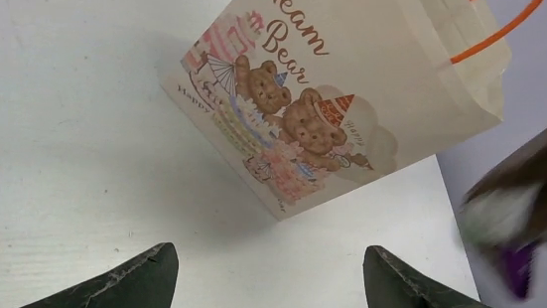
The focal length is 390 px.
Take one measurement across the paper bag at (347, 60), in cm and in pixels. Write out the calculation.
Physical size ≈ 30.9 cm
Edge pixels: (198, 128), (480, 0)
Size in pixels = √((480 - 198)² + (128 - 0)²) = 310 px
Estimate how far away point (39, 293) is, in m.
0.299
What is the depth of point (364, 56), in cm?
28.4
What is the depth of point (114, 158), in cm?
36.9
